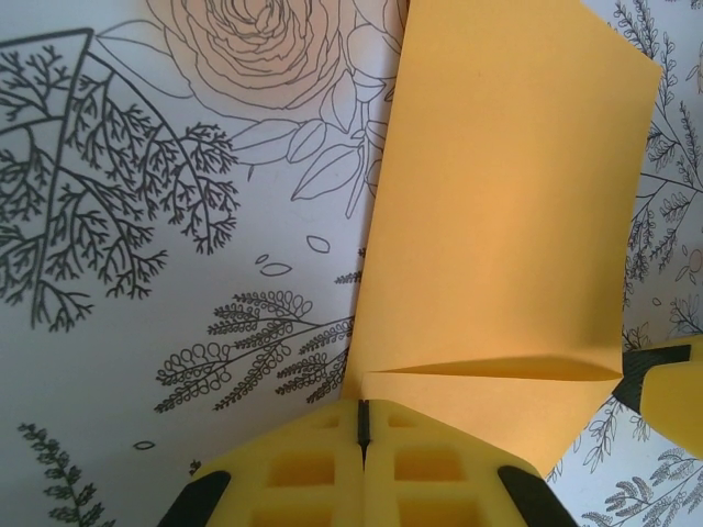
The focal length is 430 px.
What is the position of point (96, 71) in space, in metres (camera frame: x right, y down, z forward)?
(-0.042, -0.031, 0.068)

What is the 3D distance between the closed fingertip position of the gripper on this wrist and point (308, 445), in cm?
2.5

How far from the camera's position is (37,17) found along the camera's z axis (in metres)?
0.064

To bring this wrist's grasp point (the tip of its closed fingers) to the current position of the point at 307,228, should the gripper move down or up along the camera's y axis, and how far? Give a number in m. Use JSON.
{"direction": "up", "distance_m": 0.042}

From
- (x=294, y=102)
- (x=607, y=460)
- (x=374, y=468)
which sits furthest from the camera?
(x=607, y=460)

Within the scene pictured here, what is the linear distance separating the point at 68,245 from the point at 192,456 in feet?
0.144

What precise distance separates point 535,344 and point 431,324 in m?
0.038

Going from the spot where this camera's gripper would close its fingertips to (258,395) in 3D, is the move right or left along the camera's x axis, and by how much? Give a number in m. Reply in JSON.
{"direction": "left", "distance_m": 0.021}

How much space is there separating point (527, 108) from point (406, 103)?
3.7cm

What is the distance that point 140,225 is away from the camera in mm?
73

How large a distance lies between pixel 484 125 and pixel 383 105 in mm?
28

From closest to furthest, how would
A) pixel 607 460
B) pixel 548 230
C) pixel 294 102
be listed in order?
pixel 294 102 → pixel 548 230 → pixel 607 460

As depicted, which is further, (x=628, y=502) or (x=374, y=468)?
(x=628, y=502)

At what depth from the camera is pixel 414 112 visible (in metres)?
0.096

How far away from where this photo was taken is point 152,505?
78 mm

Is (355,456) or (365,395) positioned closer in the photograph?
(355,456)

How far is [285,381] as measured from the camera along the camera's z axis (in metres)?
0.088

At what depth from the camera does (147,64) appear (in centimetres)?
7.2

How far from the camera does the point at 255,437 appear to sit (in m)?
0.086

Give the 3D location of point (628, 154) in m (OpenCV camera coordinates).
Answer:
(0.086, -0.035, 0.134)

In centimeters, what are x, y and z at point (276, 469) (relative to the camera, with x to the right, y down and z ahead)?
(-1.3, 3.3, 6.9)

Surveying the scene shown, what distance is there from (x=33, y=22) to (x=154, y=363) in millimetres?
57

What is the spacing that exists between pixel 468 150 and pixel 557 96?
0.035m

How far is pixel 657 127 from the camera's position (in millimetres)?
141

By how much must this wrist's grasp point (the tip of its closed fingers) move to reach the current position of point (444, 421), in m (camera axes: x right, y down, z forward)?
(0.020, 0.004, 0.012)

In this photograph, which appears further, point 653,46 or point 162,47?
point 653,46

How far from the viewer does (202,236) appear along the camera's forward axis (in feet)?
0.256
